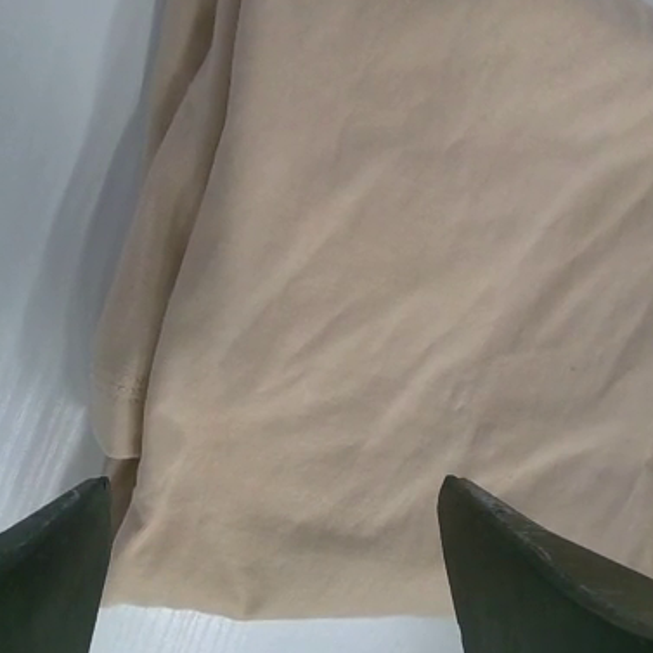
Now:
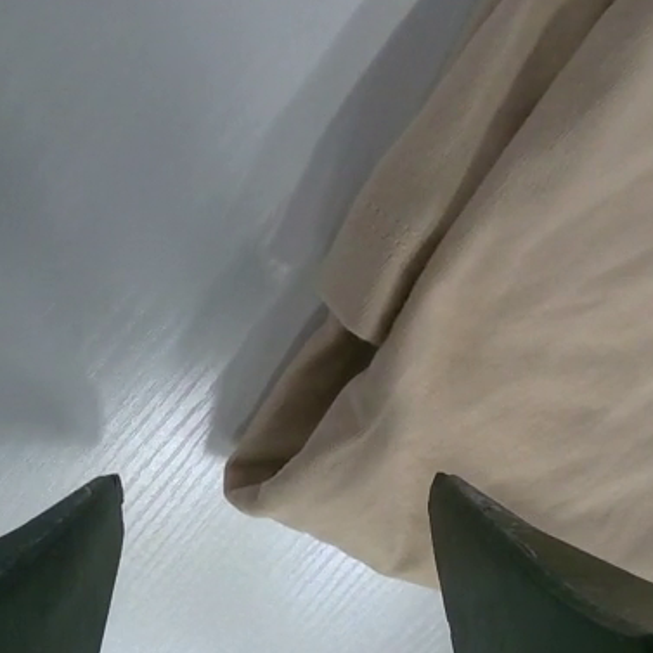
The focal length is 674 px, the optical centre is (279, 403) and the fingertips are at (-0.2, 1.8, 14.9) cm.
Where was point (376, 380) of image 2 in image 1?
[144, 483]
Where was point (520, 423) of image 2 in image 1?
[293, 474]
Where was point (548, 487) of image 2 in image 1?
[342, 514]
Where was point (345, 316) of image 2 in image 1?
[105, 446]
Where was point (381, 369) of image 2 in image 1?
[146, 474]
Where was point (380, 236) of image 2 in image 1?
[107, 386]
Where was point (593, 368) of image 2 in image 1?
[332, 416]
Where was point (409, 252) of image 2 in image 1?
[130, 389]
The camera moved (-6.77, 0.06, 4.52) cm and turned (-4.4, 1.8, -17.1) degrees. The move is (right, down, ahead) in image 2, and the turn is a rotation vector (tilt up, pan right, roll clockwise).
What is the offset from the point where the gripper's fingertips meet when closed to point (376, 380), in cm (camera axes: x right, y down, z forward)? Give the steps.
Same point in image 1: (144, 483)
Lens distortion: small
Without the rotation = (144, 483) rotated by (4.4, -1.8, 17.1) degrees = (113, 386)
Parallax in x = 113 - 376 = -263 px
Pixels from centre = 113 - 279 = -166 px
Depth = (focal length × move right - pixels from centre × move ahead) / parallax = (674 × (-6.77) - (-166) × 4.52) / (-263) = (-4562.98 - (-750.32)) / (-263) = -3812.66 / (-263) = 14.5 cm
Right of the camera = (x - centre x) × depth / focal length = (376 - 279) × 14.5 / 674 = 2.1 cm
Down from the camera = (y - centre y) × depth / focal length = (380 - 403) × 14.5 / 674 = -0.5 cm
Offset = (right, down, depth) - fingertips = (2.1, -0.5, 14.5) - (-0.2, 1.8, 14.9) = (2.3, -2.3, -0.4) cm
If I closed now, would that point be between the fingertips? maybe
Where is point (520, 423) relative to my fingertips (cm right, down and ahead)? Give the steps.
Same point in image 1: (293, 474)
Lens distortion: small
Without the rotation = (293, 474) rotated by (4.4, -1.8, 17.1) degrees = (258, 421)
Parallax in x = 258 - 520 = -262 px
Pixels from centre = 258 - 279 = -21 px
Depth = (focal length × move right - pixels from centre × move ahead) / parallax = (674 × (-6.77) - (-21) × 4.52) / (-262) = (-4562.98 - (-94.92)) / (-262) = -4468.06 / (-262) = 17.1 cm
Right of the camera = (x - centre x) × depth / focal length = (520 - 279) × 17.1 / 674 = 6.1 cm
Down from the camera = (y - centre y) × depth / focal length = (423 - 403) × 17.1 / 674 = 0.5 cm
Offset = (right, down, depth) - fingertips = (6.1, 0.5, 17.1) - (-0.2, 1.8, 14.9) = (6.3, -1.3, 2.2) cm
If I closed now, would that point be between the fingertips? no
